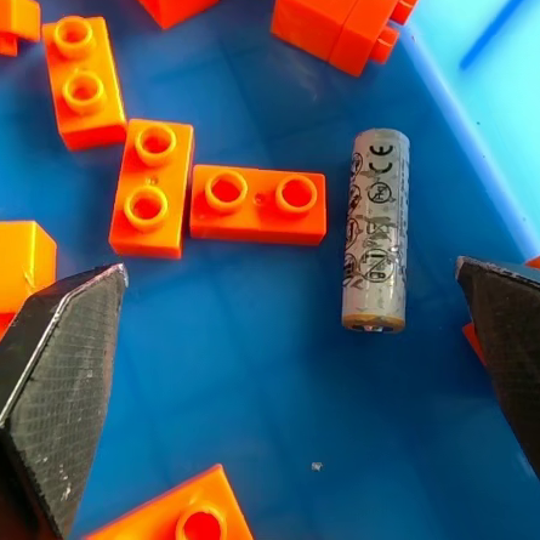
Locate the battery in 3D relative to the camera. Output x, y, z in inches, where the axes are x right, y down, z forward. (1.2, -0.1, 4.6)
